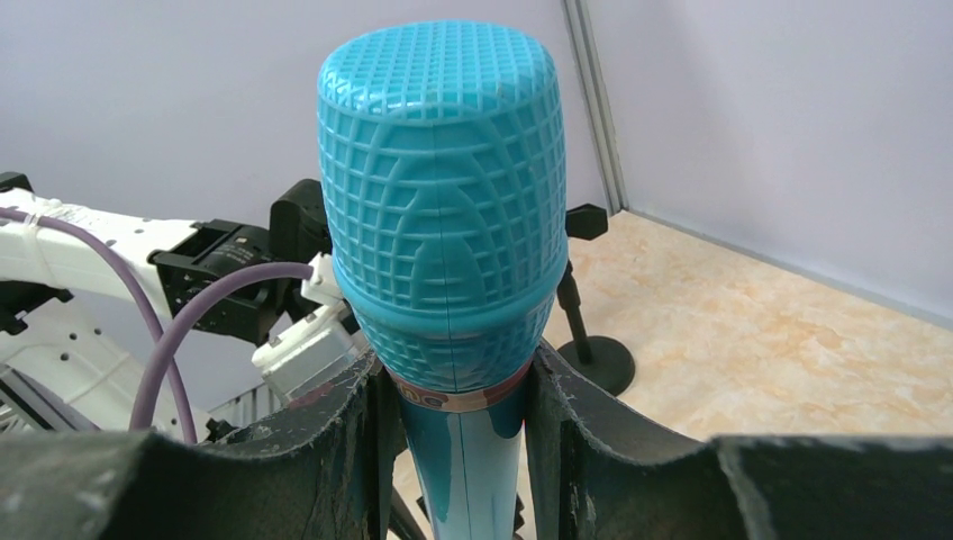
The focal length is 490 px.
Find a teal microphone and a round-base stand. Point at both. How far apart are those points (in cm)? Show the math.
Teal microphone: pixel (442, 141), depth ≈ 6.7 cm
Round-base stand: pixel (610, 370), depth ≈ 58.7 cm
Offset in the image plane ≈ 21.5 cm
Depth offset = 58.7 - 6.7 = 52.0 cm
Straight-line distance = √(offset in the image plane² + depth offset²) = √(21.5² + 52.0²) = 56.3 cm
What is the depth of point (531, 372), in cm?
11.8
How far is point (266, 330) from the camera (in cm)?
33.4
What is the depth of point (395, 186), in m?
0.07
